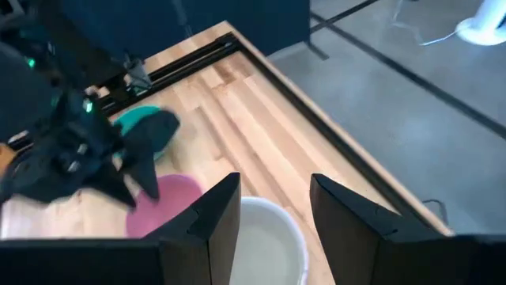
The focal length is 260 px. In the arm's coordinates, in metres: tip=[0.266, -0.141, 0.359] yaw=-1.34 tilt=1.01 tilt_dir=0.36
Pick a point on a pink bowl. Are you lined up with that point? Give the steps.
Pink bowl: at (178, 186)
Spot straight below the gripper: below the picture
Gap right in the picture: about -0.224 m
Gap up in the picture: about 0.182 m
Picture right, in the arm's axes = (cos(yaw), sin(yaw)) = (cos(-1.34), sin(-1.34)) = (0.229, -0.973)
Picture up, in the arm's axes = (-sin(yaw), cos(yaw)) = (0.973, 0.229)
Move = gap right * picture right + gap up * picture up = -0.224 * (0.229, -0.973) + 0.182 * (0.973, 0.229) = (0.126, 0.260) m
Goal = tip + move = (0.266, -0.141) + (0.126, 0.260) = (0.392, 0.119) m
Length of the move = sqrt(0.126^2 + 0.260^2) = 0.289 m
Lined up (within 0.02 m)? 0.289 >= 0.02, so no
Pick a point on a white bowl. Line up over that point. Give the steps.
White bowl: at (271, 260)
Spot straight below the gripper: below the picture
Gap right in the picture: about -0.053 m
Gap up in the picture: about 0.049 m
Picture right, in the arm's axes = (cos(yaw), sin(yaw)) = (cos(-1.34), sin(-1.34)) = (0.229, -0.973)
Picture up, in the arm's axes = (-sin(yaw), cos(yaw)) = (0.973, 0.229)
Move = gap right * picture right + gap up * picture up = -0.053 * (0.229, -0.973) + 0.049 * (0.973, 0.229) = (0.036, 0.063) m
Goal = tip + move = (0.266, -0.141) + (0.036, 0.063) = (0.302, -0.078) m
Length of the move = sqrt(0.036^2 + 0.063^2) = 0.073 m
Lined up already (within 0.02 m)? 0.073 >= 0.02, so no
